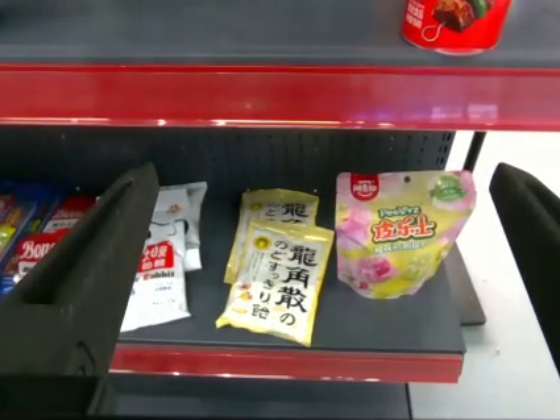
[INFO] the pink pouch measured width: 15.9 cm
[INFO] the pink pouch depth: 55.8 cm
